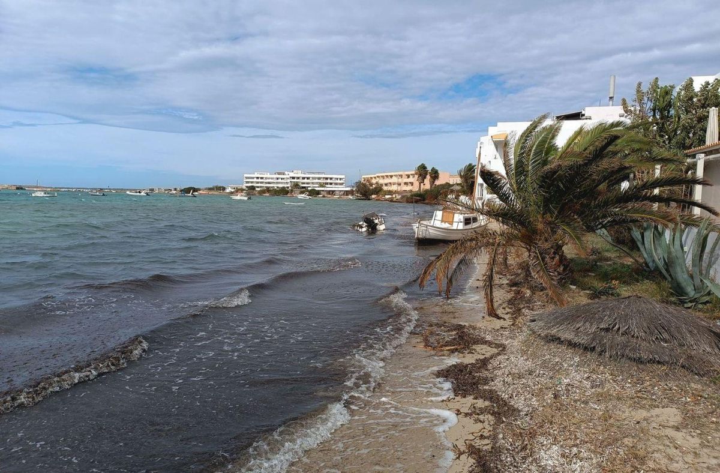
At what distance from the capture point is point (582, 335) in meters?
6.05

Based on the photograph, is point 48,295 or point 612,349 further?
point 48,295

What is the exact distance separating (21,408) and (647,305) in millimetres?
8411

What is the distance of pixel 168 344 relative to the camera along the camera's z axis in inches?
338

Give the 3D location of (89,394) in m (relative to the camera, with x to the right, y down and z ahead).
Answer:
(-3.87, 2.26, 6.37)

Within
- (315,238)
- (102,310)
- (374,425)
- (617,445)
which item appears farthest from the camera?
(315,238)

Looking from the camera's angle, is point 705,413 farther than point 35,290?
No

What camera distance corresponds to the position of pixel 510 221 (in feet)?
31.5

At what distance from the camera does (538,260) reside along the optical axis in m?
9.05

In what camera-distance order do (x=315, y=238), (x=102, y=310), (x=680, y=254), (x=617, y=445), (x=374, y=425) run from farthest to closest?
(x=315, y=238), (x=102, y=310), (x=680, y=254), (x=374, y=425), (x=617, y=445)

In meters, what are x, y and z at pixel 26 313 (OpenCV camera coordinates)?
(-7.67, 1.76, 10.25)

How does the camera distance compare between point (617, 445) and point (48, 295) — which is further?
point (48, 295)

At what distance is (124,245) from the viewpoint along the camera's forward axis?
22.2 metres

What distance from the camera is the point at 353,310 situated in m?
11.3

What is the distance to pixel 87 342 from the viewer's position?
8477mm

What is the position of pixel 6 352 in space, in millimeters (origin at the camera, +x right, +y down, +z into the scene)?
(-6260, 2044, 7898)

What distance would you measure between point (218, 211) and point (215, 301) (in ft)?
162

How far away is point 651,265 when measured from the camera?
9.88 meters

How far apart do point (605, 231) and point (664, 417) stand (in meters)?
9.39

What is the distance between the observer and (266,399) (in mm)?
6230

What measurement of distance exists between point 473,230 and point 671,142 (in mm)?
13044

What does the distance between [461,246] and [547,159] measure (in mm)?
2817

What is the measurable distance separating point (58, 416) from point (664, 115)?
853 inches
